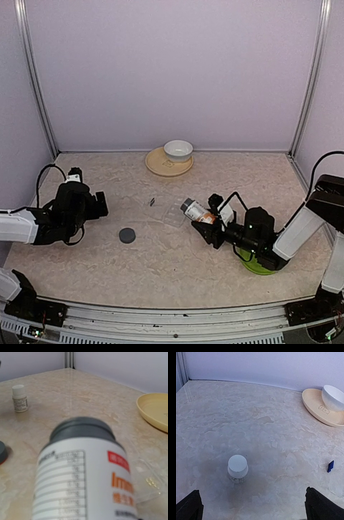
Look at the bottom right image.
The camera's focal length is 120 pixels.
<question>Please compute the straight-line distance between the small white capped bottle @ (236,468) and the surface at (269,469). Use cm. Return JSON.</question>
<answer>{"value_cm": 8.9}</answer>
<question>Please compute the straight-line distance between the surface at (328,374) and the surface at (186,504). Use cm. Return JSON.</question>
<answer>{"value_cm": 56.7}</answer>
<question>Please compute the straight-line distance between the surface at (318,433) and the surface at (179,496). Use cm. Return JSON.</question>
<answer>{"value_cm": 36.7}</answer>
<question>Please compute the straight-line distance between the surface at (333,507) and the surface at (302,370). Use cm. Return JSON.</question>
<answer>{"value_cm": 48.0}</answer>
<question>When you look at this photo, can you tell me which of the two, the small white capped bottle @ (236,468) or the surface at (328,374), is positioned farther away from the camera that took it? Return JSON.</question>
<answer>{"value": "surface at (328,374)"}</answer>
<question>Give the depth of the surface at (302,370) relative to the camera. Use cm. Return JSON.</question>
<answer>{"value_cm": 41.6}</answer>
